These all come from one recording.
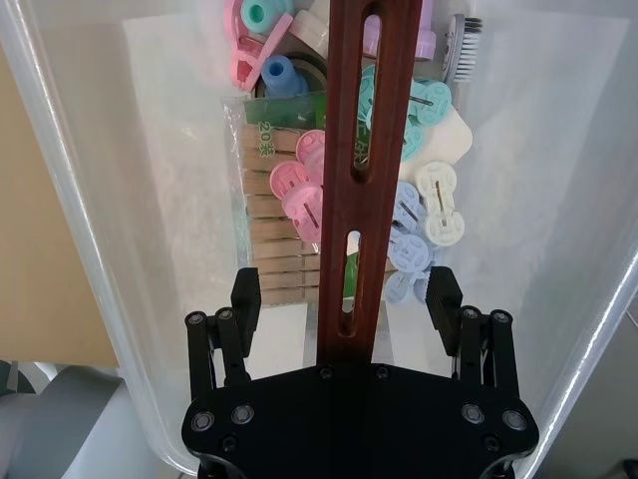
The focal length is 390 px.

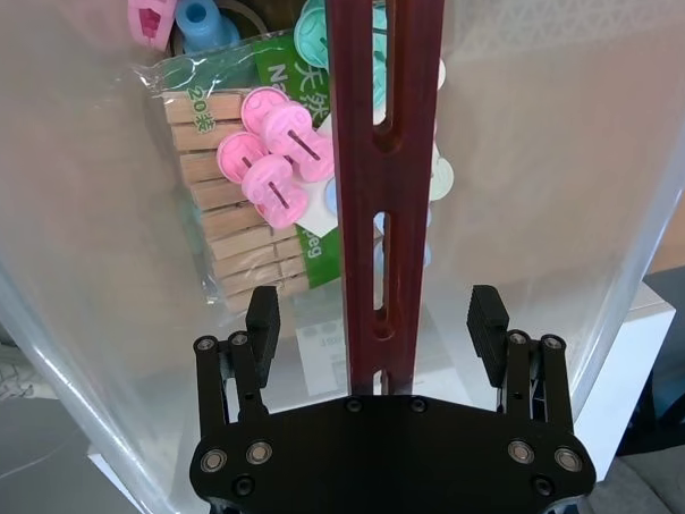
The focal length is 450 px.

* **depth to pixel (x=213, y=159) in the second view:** 218 mm
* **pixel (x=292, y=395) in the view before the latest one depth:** 116 mm
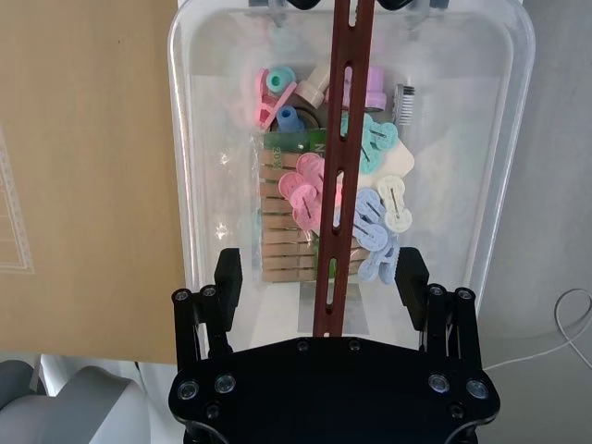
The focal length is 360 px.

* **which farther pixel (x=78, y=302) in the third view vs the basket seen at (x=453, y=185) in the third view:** pixel (x=78, y=302) in the third view
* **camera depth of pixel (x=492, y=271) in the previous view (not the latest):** 347 mm
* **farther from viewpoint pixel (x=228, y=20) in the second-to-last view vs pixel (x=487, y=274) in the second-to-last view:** pixel (x=487, y=274) in the second-to-last view
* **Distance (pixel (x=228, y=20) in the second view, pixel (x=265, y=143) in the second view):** 60 mm
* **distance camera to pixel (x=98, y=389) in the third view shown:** 519 mm
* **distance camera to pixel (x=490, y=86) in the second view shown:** 263 mm
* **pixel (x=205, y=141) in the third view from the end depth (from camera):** 253 mm
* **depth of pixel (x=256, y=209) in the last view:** 347 mm
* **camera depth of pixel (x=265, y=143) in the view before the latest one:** 193 mm
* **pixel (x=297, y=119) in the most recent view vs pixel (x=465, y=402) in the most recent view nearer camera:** pixel (x=465, y=402) in the most recent view
